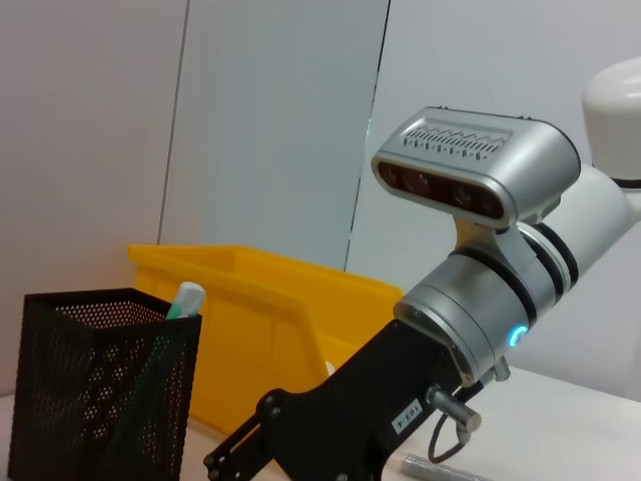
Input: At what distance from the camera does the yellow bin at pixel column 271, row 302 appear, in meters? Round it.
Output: Looks like 0.42 meters.
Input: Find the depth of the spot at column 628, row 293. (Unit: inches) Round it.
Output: I'd estimate 30 inches.
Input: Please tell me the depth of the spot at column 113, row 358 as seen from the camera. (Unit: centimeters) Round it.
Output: I'd estimate 32 centimeters.
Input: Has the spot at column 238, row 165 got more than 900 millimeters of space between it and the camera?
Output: no
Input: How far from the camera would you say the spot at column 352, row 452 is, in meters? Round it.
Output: Somewhere near 0.28 meters.
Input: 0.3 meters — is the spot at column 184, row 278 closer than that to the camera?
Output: no
